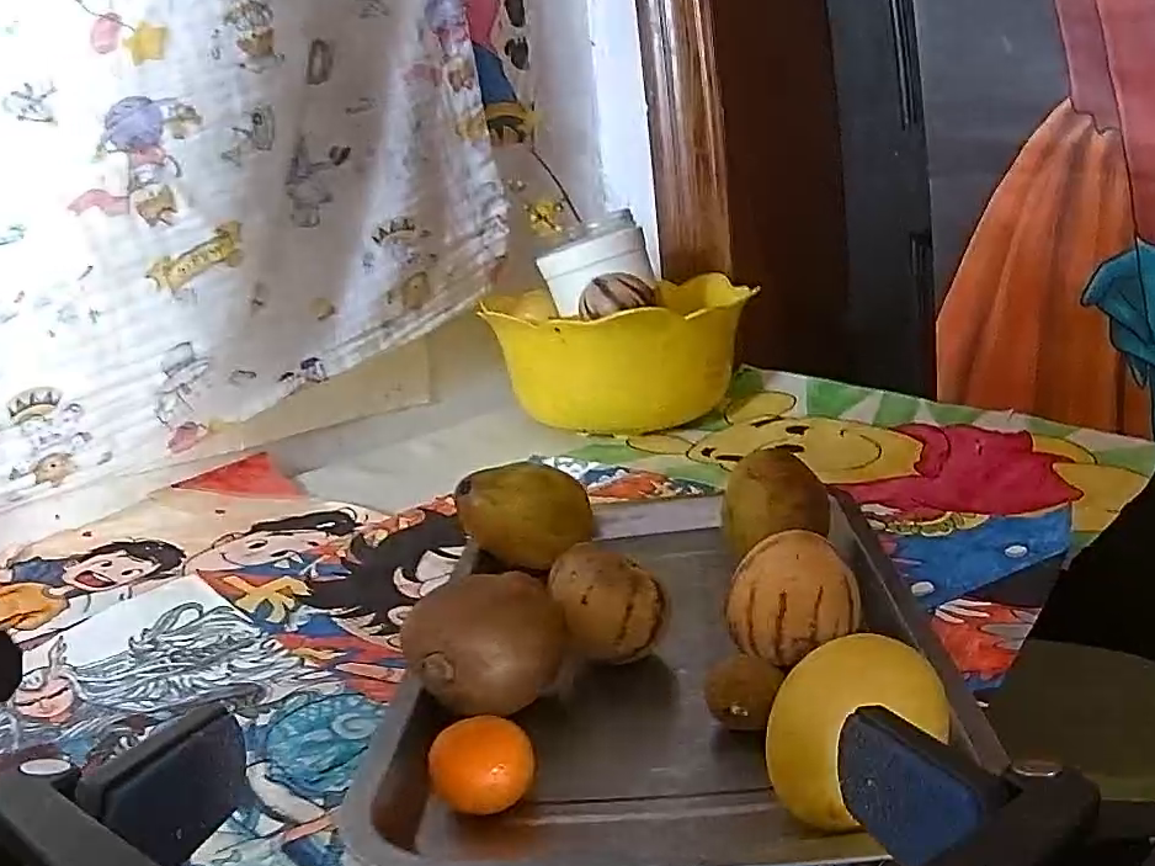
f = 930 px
Query: Is the kiwi wider than 10 cm in width? Yes or no?
Result: no
Query: Imagine the robot picked up the yellow bowl at (x=612, y=365) and placed it at the kiwi. Would it have moved the object closer to the camera or farther from the camera?
Result: closer
Query: In camera depth, does carrying the yellow bowl at (x=612, y=365) to the metal tray at (x=655, y=775) take it farther from the lens or closer to the lens?
Result: closer
Query: The kiwi remains still. In the picture, must the metal tray at (x=655, y=775) travel down or up to get to it?
Result: up
